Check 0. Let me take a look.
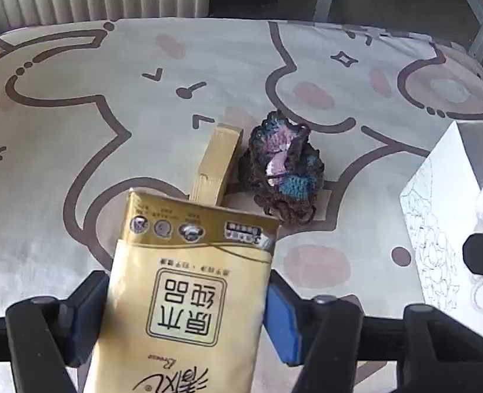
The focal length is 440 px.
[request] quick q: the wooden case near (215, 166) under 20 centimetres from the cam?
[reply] no
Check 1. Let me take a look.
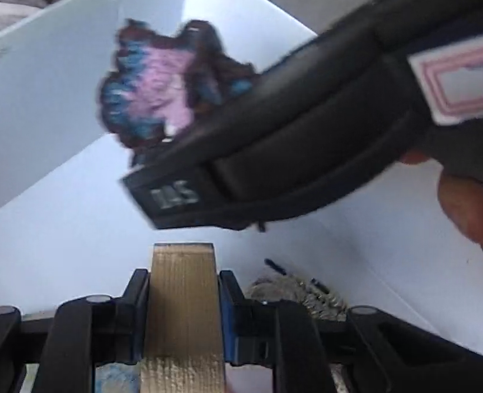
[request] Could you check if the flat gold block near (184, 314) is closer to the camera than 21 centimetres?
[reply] yes
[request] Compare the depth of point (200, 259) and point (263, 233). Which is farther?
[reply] point (263, 233)
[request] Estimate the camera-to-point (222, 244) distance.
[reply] 25.3 centimetres
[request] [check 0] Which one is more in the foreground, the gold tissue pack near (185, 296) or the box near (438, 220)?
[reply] the gold tissue pack
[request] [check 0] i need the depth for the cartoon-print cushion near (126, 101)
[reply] 46.0 centimetres
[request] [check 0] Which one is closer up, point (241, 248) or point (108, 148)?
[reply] point (241, 248)
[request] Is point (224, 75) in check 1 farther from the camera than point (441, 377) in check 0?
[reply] yes
